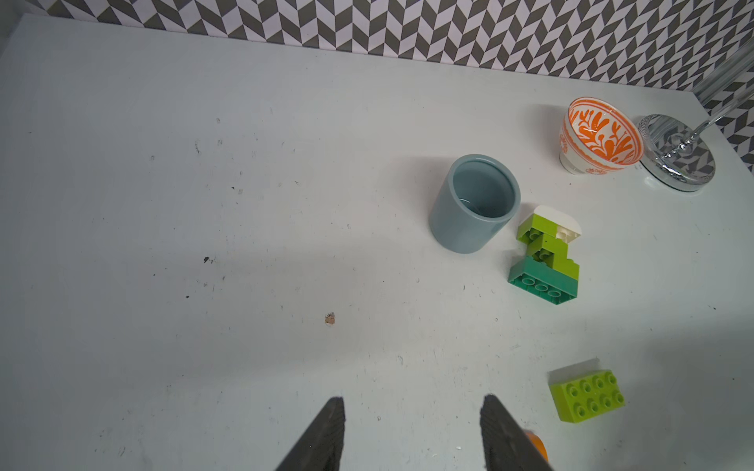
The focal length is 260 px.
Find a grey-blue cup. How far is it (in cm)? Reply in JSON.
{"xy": [477, 201], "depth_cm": 31.3}
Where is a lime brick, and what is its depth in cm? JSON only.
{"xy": [587, 396], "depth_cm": 25.7}
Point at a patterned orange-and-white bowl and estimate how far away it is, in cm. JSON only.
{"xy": [601, 139], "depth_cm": 40.3}
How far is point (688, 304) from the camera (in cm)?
34.6
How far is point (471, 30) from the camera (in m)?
0.427
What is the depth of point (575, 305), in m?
0.314
